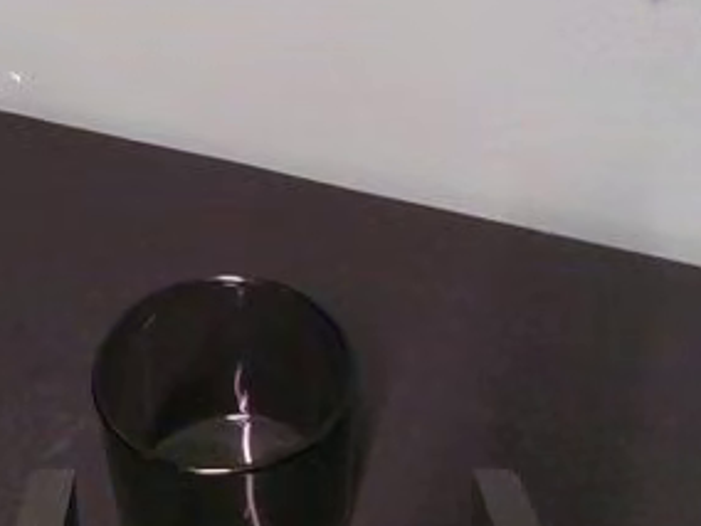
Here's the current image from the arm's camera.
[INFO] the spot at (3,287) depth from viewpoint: 34.7 cm
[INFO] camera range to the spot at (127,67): 41.0 cm
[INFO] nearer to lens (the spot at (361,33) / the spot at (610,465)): the spot at (610,465)
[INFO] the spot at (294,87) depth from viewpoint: 39.0 cm
